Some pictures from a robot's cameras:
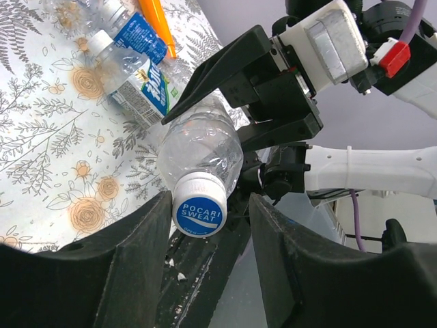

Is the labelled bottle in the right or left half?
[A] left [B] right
A

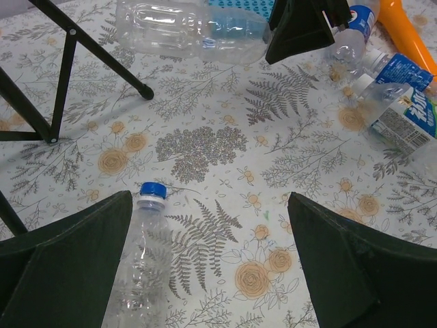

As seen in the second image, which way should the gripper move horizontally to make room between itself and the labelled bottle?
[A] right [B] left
B

